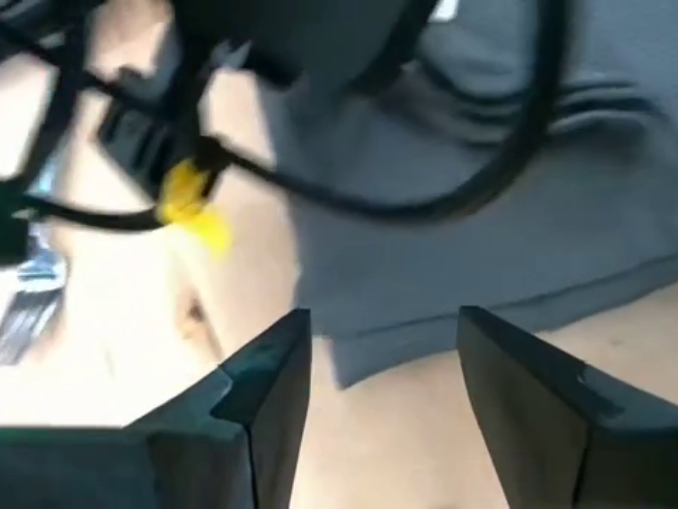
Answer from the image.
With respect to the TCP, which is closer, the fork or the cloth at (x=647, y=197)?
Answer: The cloth is the nearer one.
